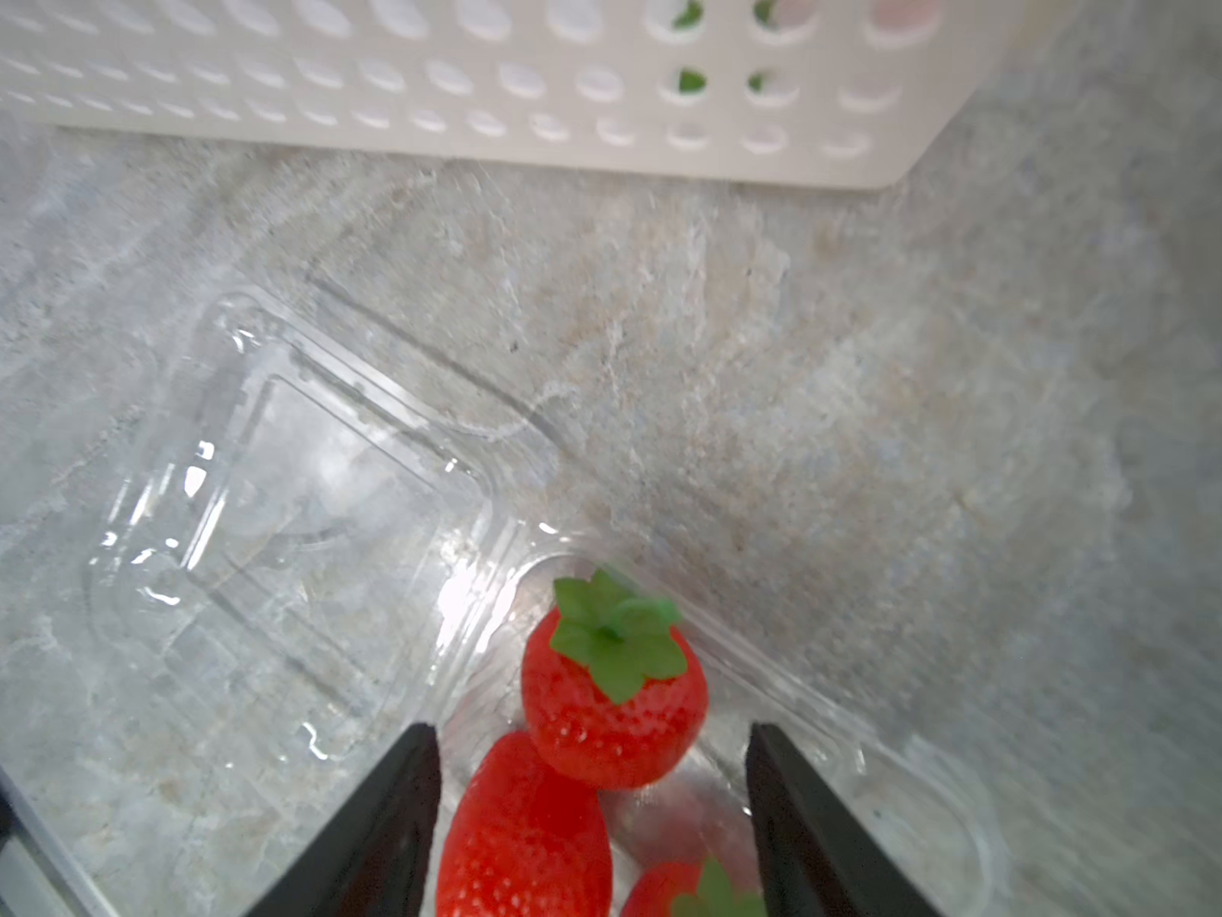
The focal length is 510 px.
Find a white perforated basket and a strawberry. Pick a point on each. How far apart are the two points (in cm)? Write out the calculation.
White perforated basket: at (789, 90), depth ≈ 8.6 cm
Strawberry: at (524, 861), depth ≈ 10.7 cm
Offset across the image ≈ 14.4 cm
Depth offset = 10.7 - 8.6 = 2.1 cm
Distance = √(offset across the image² + depth offset²) = √(14.4² + 2.1²) = 14.6 cm
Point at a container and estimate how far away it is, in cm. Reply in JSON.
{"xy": [321, 571], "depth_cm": 15.3}
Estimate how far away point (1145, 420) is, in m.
0.107
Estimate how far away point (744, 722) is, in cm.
12.7
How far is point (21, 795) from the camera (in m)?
0.183
